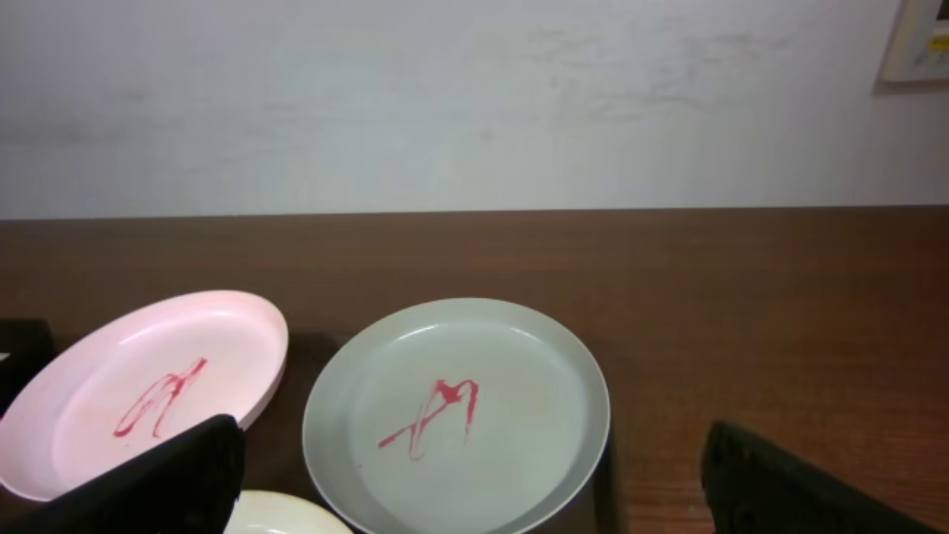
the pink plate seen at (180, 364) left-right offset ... Left 22.9 cm
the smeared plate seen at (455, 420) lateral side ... Left
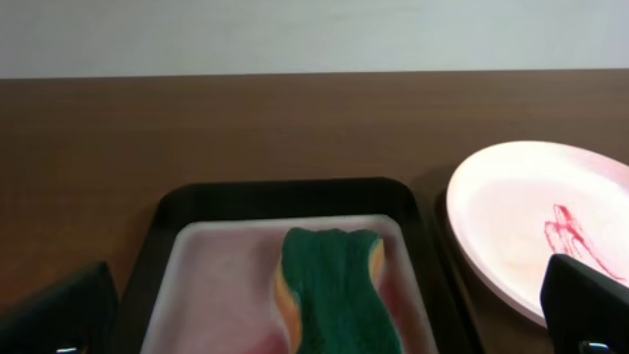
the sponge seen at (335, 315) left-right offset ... Right 0.2 cm
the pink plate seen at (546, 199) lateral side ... Right
